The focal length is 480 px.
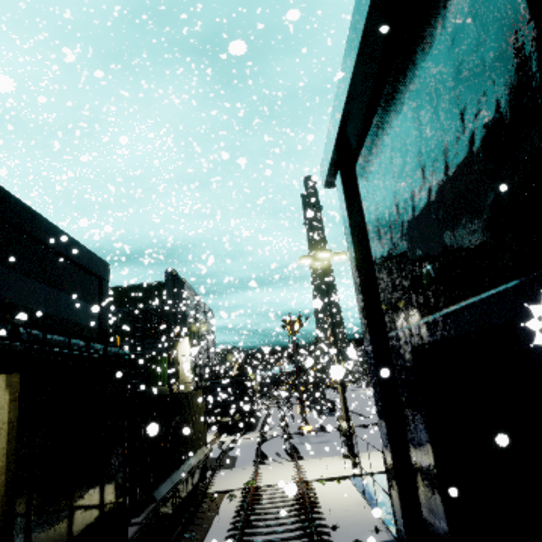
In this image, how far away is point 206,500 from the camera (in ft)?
67.1

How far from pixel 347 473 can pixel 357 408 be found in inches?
1625

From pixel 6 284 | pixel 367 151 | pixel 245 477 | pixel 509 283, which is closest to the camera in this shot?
pixel 509 283

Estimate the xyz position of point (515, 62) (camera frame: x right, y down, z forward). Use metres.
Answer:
(2.39, -2.04, 4.53)

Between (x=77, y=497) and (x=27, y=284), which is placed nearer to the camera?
(x=77, y=497)

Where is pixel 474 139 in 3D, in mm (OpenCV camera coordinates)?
(2872, -1867, 6677)

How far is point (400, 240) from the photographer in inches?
432

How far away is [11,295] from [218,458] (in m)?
21.2

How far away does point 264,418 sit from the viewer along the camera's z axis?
6302cm

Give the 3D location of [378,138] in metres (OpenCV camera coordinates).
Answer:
(2.62, -3.27, 11.54)

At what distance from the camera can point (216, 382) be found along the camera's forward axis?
4723 cm

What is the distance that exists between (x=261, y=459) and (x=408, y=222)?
22.9 metres

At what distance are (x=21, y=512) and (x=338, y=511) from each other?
13.2 metres

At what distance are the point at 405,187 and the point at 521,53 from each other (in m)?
5.68

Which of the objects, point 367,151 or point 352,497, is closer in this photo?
point 367,151

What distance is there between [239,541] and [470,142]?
1233cm

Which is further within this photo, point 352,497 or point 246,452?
point 246,452

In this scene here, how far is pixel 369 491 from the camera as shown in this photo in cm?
1932

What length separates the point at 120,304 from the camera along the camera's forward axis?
1936 inches

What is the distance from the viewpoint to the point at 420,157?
29.2 ft

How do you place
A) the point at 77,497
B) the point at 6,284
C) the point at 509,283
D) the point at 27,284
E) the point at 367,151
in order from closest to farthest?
1. the point at 509,283
2. the point at 77,497
3. the point at 367,151
4. the point at 6,284
5. the point at 27,284

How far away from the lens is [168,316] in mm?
47372

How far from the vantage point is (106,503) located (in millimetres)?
9098
